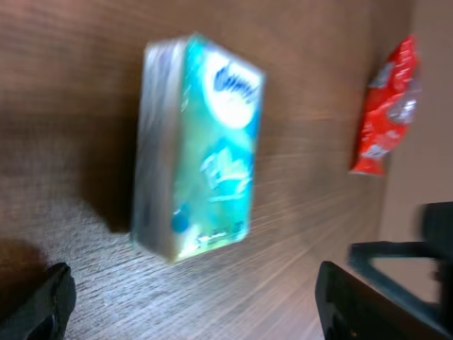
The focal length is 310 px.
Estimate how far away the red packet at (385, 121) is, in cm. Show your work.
Real span ≈ 17.0 cm
Edge pixels: (373, 173), (406, 38)
Span in the image = √((406 - 373)² + (173 - 38)²) = 139 px
Distance from the camera = focal length · real span / span in the image = 310 · 17.0 / 139 = 37.9 cm
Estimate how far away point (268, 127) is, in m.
0.195
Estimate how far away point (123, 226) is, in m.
0.118
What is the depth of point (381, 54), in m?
0.400
